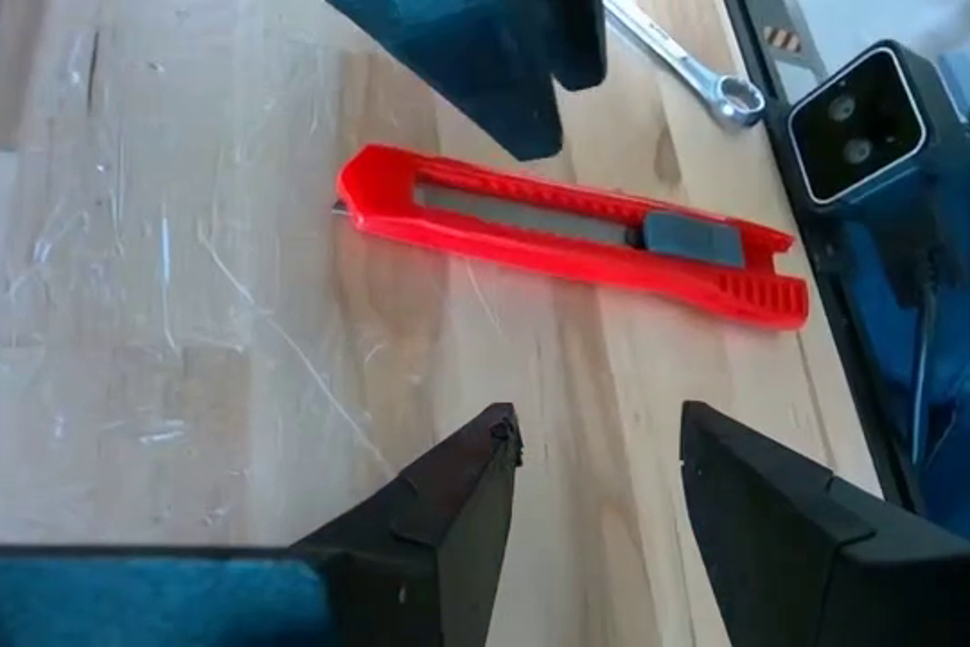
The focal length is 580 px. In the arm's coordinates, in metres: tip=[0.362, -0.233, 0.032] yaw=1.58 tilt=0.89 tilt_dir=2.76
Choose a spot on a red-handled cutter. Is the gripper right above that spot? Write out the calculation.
Red-handled cutter: pixel (570, 232)
Where the gripper would land: (527, 471)
Error right in the image ≈ 0.008 m
Error up in the image ≈ 0.066 m
Image right, in the arm's axes = (cos(yaw), sin(yaw)) = (cos(1.58), sin(1.58)) = (-0.009, 1.000)
Image up, in the arm's axes = (-sin(yaw), cos(yaw)) = (-1.000, -0.009)
Move = error right × image right + error up × image up = 0.008 × (-0.009, 1.000) + 0.066 × (-1.000, -0.009) = (-0.066, 0.007) m
Target = tip + move = (0.362, -0.233) + (-0.066, 0.007) = (0.296, -0.226) m
Distance to move = √((-0.066)² + 0.007²) = 0.066 m
Lined up (within 0.02 m)? 0.066 ≥ 0.02, so no
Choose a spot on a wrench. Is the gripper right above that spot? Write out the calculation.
Wrench: pixel (733, 99)
Where the gripper would land: (527, 471)
Error right in the image ≈ 0.080 m
Error up in the image ≈ 0.150 m
Image right, in the arm's axes = (cos(yaw), sin(yaw)) = (cos(1.58), sin(1.58)) = (-0.009, 1.000)
Image up, in the arm's axes = (-sin(yaw), cos(yaw)) = (-1.000, -0.009)
Move = error right × image right + error up × image up = 0.080 × (-0.009, 1.000) + 0.150 × (-1.000, -0.009) = (-0.151, 0.079) m
Target = tip + move = (0.362, -0.233) + (-0.151, 0.079) = (0.211, -0.154) m
Distance to move = √((-0.151)² + 0.079²) = 0.170 m
Lined up (within 0.02 m)? 0.170 ≥ 0.02, so no
